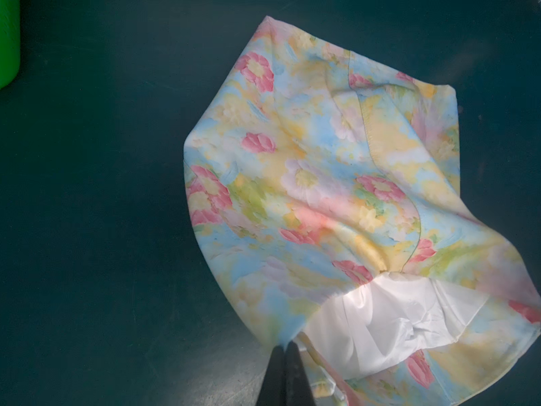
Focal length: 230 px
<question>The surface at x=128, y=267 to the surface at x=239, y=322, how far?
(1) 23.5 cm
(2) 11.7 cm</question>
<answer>(2) 11.7 cm</answer>
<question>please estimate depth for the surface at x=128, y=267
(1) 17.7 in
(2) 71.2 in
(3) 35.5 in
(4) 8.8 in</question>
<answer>(4) 8.8 in</answer>
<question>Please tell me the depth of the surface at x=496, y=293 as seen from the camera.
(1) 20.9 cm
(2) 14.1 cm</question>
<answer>(1) 20.9 cm</answer>
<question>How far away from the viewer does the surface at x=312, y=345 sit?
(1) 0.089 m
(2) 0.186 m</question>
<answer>(1) 0.089 m</answer>
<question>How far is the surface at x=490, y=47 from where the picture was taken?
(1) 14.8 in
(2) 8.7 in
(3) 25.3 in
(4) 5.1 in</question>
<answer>(1) 14.8 in</answer>
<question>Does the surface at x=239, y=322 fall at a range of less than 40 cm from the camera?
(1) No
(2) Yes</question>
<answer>(2) Yes</answer>
